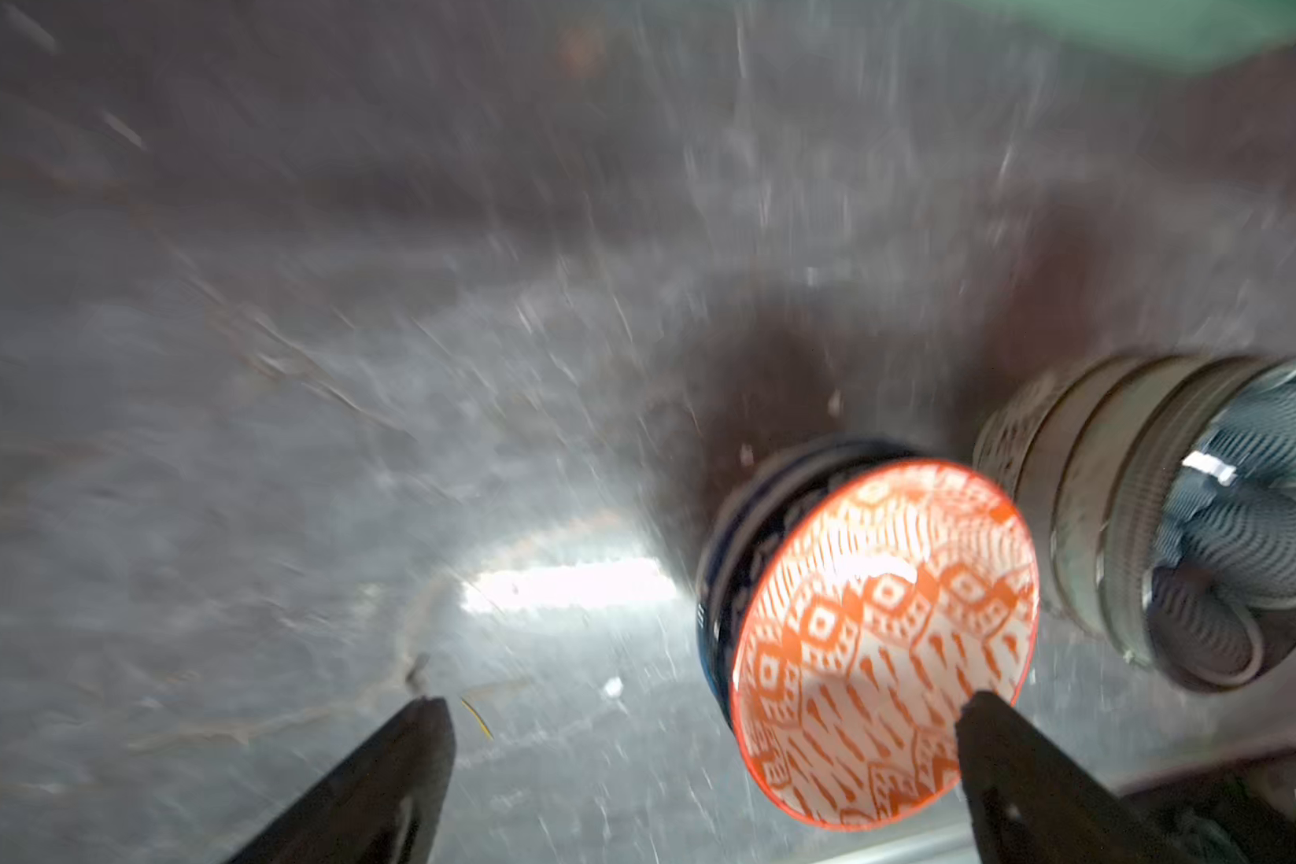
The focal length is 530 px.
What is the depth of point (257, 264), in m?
0.177
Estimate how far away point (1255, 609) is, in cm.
20.9
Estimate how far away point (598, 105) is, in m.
0.198
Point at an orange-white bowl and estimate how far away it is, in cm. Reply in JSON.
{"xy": [893, 609], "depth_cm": 18.4}
